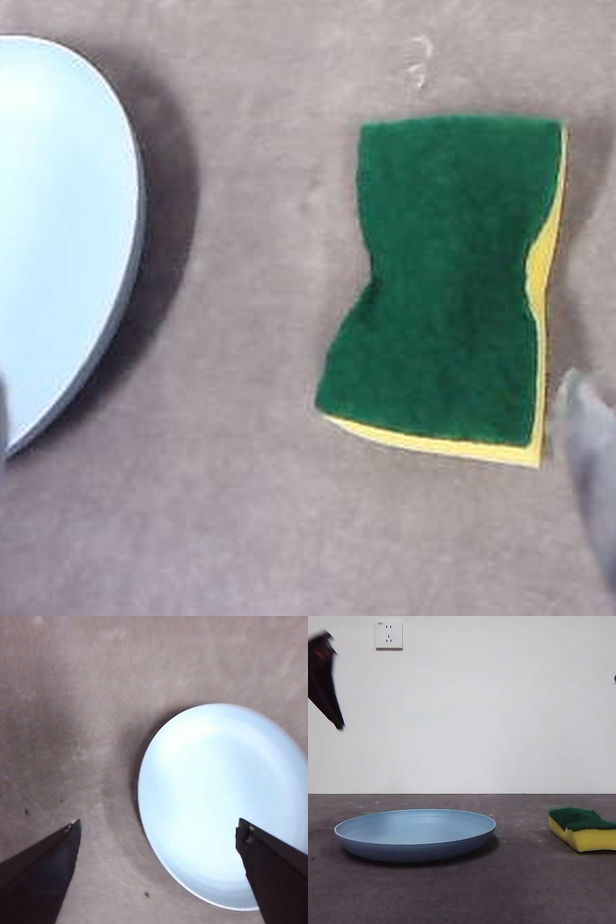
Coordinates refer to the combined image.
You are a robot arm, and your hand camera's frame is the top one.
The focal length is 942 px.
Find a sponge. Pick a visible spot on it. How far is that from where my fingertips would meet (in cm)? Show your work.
Where the fingertips would meet: at (286, 399), depth ~ 13.4 cm
Sponge: at (449, 286), depth ~ 27.9 cm
Forward = object depth - fingertip depth = 27.9 - 13.4 = 14.5 cm
Right of the fingertips ~ 4.8 cm
Down from the fingertips ~ -0.6 cm
Distance = sqrt(forward**2 + right**2 + down**2) = sqrt(14.5**2 + 4.8**2 + (-0.6)**2) = 15.3 cm
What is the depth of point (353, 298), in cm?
33.0
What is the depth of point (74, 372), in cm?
34.5
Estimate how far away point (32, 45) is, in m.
0.410
